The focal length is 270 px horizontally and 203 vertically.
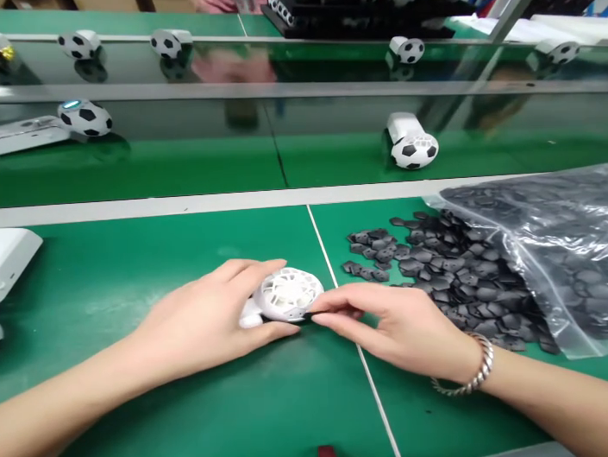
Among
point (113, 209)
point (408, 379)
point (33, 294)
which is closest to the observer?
point (408, 379)

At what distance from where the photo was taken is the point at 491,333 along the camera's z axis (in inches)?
9.81

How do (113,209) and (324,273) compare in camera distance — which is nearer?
(324,273)

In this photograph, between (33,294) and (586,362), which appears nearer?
(586,362)

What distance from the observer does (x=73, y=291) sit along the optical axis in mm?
257

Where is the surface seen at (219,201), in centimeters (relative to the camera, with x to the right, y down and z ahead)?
(-11.0, -4.6, 35.9)

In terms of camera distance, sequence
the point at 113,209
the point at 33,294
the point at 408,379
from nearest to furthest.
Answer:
the point at 408,379 < the point at 33,294 < the point at 113,209

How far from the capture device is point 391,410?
7.78 inches

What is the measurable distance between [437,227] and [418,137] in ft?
0.595

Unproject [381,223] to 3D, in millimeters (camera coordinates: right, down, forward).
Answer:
(100, -7, 351)

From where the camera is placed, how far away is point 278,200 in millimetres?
367

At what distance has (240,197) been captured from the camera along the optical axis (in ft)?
1.208

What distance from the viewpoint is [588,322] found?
238mm

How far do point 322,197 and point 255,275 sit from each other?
209 mm

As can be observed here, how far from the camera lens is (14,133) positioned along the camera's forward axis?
15.35 inches

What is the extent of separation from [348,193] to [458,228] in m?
0.147

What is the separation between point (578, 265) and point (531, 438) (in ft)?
0.678

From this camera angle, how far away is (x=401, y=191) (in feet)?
1.228

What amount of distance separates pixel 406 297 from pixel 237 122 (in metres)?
1.852

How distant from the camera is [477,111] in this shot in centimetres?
215.0

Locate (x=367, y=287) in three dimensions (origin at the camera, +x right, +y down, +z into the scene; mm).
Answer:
(44, 55, 184)

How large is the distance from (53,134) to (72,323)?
0.385 m
